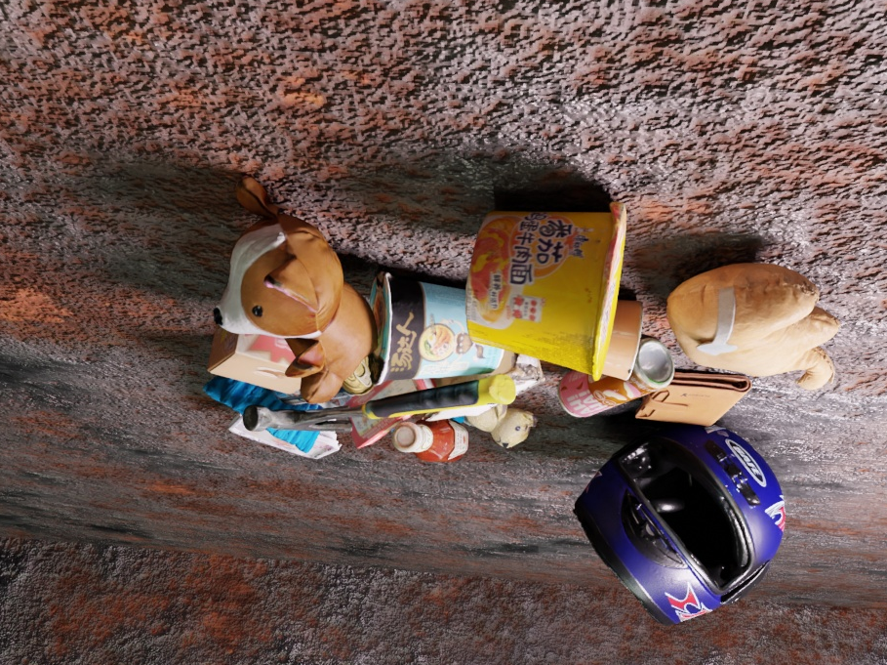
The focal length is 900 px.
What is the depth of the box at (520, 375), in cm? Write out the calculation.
Edge pixels: (434, 420), (528, 355)
Real size across the view ≈ 13.0 cm
Apparent size = √((528 − 434)² + (420 − 355)²) = 114 px
Depth = focal length × real size ÷ apparent size = 900 × 13.0 ÷ 114 = 102.6 cm
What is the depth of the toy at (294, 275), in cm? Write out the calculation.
Edge pixels: (245, 176), (325, 402)
Real size across the view ≈ 20.6 cm
Apparent size = √((325 − 245)² + (402 − 176)²) = 240 px
Depth = focal length × real size ÷ apparent size = 900 × 20.6 ÷ 240 = 77.2 cm
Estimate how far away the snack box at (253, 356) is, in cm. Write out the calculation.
Edge pixels: (207, 363), (300, 380)
Real size across the view ≈ 9.6 cm
Apparent size = √((300 − 207)² + (380 − 363)²) = 95 px
Depth = focal length × real size ÷ apparent size = 900 × 9.6 ÷ 95 = 90.9 cm
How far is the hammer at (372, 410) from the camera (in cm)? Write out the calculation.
Edge pixels: (245, 425), (516, 391)
Real size across the view ≈ 29.3 cm
Apparent size = √((516 − 245)² + (425 − 391)²) = 273 px
Depth = focal length × real size ÷ apparent size = 900 × 29.3 ÷ 273 = 96.6 cm
